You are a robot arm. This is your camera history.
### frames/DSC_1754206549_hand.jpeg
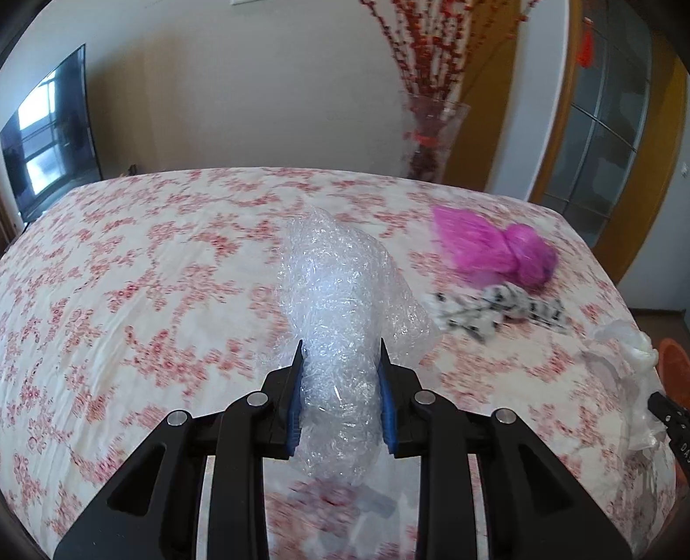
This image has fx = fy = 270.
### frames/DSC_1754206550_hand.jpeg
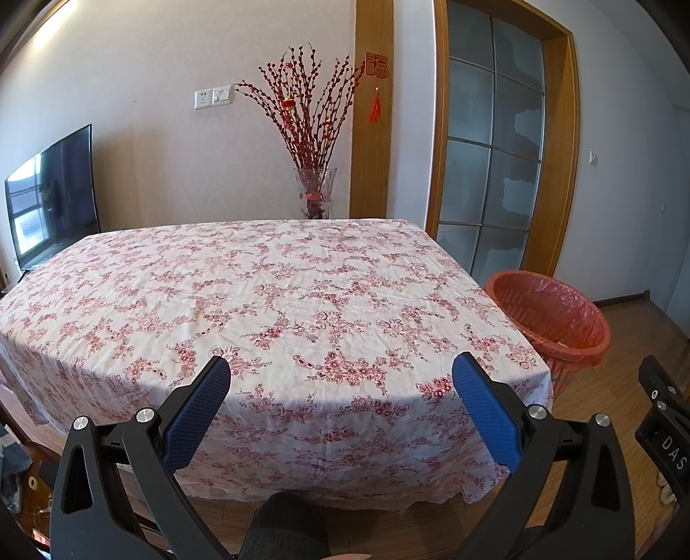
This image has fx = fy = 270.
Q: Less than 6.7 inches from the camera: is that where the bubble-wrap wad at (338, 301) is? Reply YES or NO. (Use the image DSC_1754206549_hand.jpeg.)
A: YES
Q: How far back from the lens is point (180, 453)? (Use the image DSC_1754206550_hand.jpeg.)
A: approximately 2.4 inches
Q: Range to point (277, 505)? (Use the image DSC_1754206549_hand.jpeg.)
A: approximately 4.0 inches
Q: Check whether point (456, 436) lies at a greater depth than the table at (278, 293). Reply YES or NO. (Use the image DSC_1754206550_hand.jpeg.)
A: NO
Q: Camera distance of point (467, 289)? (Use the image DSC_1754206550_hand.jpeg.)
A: approximately 16.4 inches
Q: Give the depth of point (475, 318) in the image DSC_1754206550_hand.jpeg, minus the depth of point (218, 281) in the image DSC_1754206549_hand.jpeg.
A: 5.0 inches
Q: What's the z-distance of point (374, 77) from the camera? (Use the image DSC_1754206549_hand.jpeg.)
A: approximately 23.5 inches
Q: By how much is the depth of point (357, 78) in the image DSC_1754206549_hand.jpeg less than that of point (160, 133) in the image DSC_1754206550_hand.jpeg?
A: 10.5 inches
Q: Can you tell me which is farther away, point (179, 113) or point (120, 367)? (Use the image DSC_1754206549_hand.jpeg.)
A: point (179, 113)
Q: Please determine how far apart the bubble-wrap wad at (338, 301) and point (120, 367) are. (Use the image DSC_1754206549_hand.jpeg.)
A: approximately 6.9 inches
